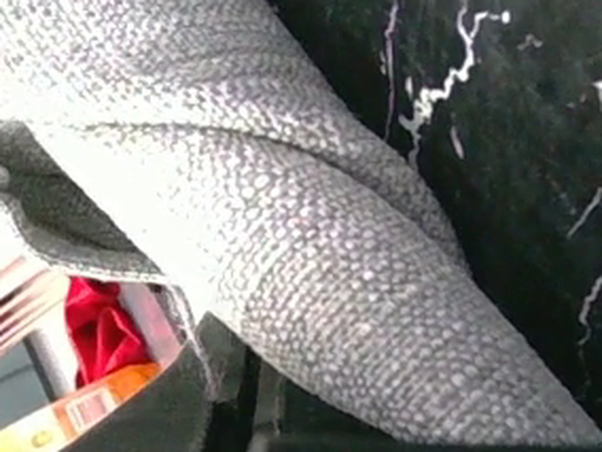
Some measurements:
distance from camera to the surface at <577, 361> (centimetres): 8.8
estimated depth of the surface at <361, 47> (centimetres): 10.2
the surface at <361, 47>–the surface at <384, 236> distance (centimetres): 2.6
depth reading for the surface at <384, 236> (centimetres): 8.7
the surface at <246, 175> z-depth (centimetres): 8.9
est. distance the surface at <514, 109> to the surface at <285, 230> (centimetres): 2.4
